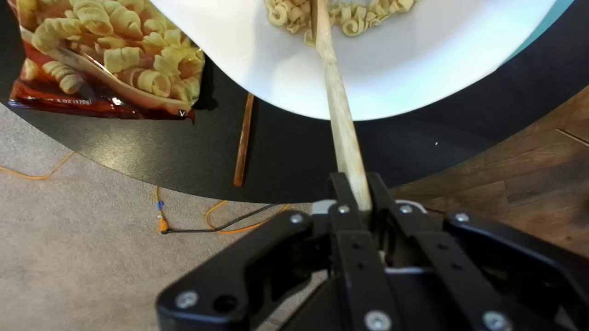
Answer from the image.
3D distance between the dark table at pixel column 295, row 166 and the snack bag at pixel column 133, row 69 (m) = 0.241
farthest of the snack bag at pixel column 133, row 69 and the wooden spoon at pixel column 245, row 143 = wooden spoon
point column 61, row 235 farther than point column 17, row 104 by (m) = 1.192
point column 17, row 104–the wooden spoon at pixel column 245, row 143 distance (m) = 0.271
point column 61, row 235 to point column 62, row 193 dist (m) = 0.240
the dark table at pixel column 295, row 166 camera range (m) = 0.490
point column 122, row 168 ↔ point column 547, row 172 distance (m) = 1.457
